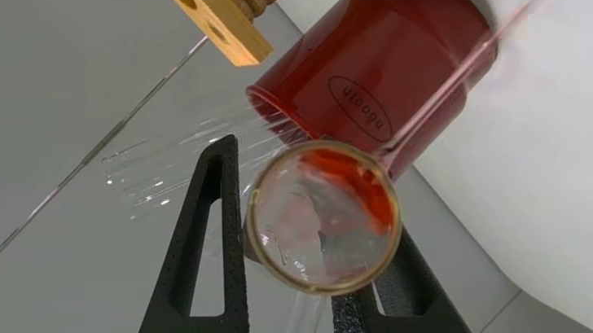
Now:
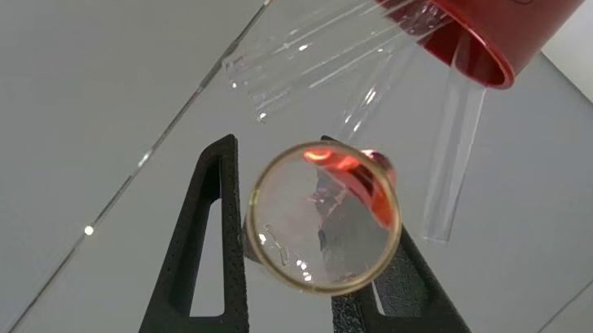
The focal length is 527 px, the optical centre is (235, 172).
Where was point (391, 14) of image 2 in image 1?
[273, 127]
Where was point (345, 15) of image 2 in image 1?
[232, 108]
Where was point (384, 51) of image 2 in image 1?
[267, 145]
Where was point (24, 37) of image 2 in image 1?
out of view
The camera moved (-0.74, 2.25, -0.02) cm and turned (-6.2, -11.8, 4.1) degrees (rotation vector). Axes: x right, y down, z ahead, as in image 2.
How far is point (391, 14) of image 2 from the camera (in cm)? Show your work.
Same point in image 1: (273, 127)
Lens distortion: small
Without the rotation = (273, 127) rotated by (6.2, 11.8, -4.1) degrees = (381, 59)
Disparity in y = 59 - 14 = 45 px
Pixels from centre = 59 - 172 = -113 px
Depth = (focal length * move down - pixels from centre * move ahead) / disparity = (527 * 2.25 - (-113) * (-0.02)) / 45 = (1185.75 - 2.26) / 45 = 1183.49 / 45 = 26.3 cm
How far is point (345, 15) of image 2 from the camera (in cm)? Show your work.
Same point in image 1: (232, 108)
Lens distortion: small
Without the rotation = (232, 108) rotated by (6.2, 11.8, -4.1) degrees = (336, 44)
Disparity in y = 44 - 15 = 29 px
Pixels from centre = 44 - 172 = -128 px
Depth = (focal length * move down - pixels from centre * move ahead) / disparity = (527 * 2.25 - (-128) * (-0.02)) / 29 = (1185.75 - 2.56) / 29 = 1183.19 / 29 = 40.8 cm
